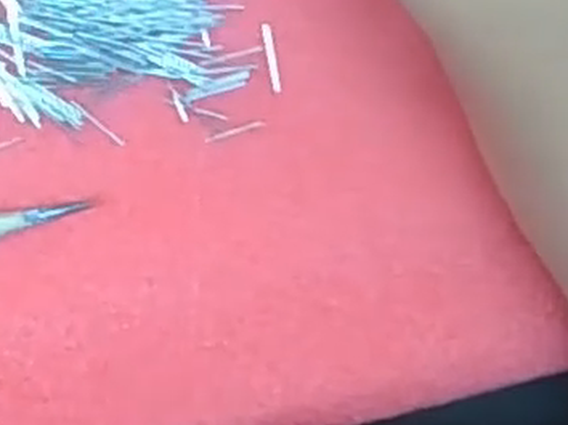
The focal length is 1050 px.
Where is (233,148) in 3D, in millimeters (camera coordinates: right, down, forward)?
(-17, -21, 346)

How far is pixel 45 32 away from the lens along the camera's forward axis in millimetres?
330

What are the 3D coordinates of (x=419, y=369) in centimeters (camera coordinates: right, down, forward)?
(4.6, 5.4, 36.6)

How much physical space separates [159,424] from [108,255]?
6.0 centimetres

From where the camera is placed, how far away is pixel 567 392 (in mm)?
384

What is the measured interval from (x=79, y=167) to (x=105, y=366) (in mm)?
66

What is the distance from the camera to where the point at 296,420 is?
0.359 metres

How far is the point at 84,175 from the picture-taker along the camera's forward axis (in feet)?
1.105

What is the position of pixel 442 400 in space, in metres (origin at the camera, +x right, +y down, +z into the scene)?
(0.054, 0.064, 0.368)

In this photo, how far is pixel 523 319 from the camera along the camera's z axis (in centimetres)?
37.3

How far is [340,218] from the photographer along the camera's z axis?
1.173ft

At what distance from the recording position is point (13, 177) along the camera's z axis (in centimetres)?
33.2

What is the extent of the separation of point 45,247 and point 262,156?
0.077m

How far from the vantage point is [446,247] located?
1.198ft

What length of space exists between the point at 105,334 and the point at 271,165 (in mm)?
78

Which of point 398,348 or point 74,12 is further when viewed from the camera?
point 398,348

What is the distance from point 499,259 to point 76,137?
151 millimetres

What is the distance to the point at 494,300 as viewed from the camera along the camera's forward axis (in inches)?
14.60

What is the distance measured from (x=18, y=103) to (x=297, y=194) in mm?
96
